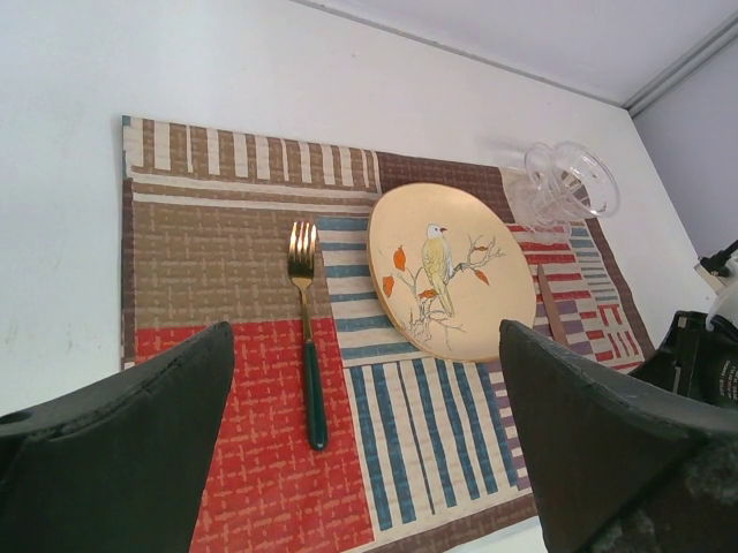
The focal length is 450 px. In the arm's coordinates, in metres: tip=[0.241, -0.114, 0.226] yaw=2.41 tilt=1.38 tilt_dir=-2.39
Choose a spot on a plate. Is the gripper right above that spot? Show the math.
Plate: pixel (450, 271)
Where the gripper would land: (243, 430)
Error right in the image ≈ 0.190 m
Error up in the image ≈ 0.169 m
Image right, in the arm's axes = (cos(yaw), sin(yaw)) = (cos(2.41), sin(2.41)) = (-0.744, 0.668)
Image up, in the arm's axes = (-sin(yaw), cos(yaw)) = (-0.668, -0.744)
Move = error right × image right + error up × image up = 0.190 × (-0.744, 0.668) + 0.169 × (-0.668, -0.744) = (-0.254, 0.001) m
Target = tip + move = (0.241, -0.114) + (-0.254, 0.001) = (-0.013, -0.113) m
Length of the move = √((-0.254)² + 0.001²) = 0.254 m
Lined up (within 0.02 m)? 0.254 ≥ 0.02, so no
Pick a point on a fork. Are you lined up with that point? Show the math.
Fork: pixel (301, 258)
Where the gripper would land: (243, 430)
Error right in the image ≈ 0.032 m
Error up in the image ≈ 0.148 m
Image right, in the arm's axes = (cos(yaw), sin(yaw)) = (cos(2.41), sin(2.41)) = (-0.744, 0.668)
Image up, in the arm's axes = (-sin(yaw), cos(yaw)) = (-0.668, -0.744)
Move = error right × image right + error up × image up = 0.032 × (-0.744, 0.668) + 0.148 × (-0.668, -0.744) = (-0.123, -0.089) m
Target = tip + move = (0.241, -0.114) + (-0.123, -0.089) = (0.118, -0.203) m
Length of the move = √((-0.123)² + (-0.089)²) = 0.152 m
Lined up (within 0.02 m)? 0.152 ≥ 0.02, so no
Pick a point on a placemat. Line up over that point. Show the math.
Placemat: pixel (419, 471)
Where the gripper would land: (243, 430)
Error right in the image ≈ 0.147 m
Error up in the image ≈ -0.024 m
Image right, in the arm's axes = (cos(yaw), sin(yaw)) = (cos(2.41), sin(2.41)) = (-0.744, 0.668)
Image up, in the arm's axes = (-sin(yaw), cos(yaw)) = (-0.668, -0.744)
Move = error right × image right + error up × image up = 0.147 × (-0.744, 0.668) + (-0.024) × (-0.668, -0.744) = (-0.093, 0.116) m
Target = tip + move = (0.241, -0.114) + (-0.093, 0.116) = (0.148, 0.002) m
Length of the move = √((-0.093)² + 0.116²) = 0.149 m
Lined up already (within 0.02 m)? 0.149 ≥ 0.02, so no
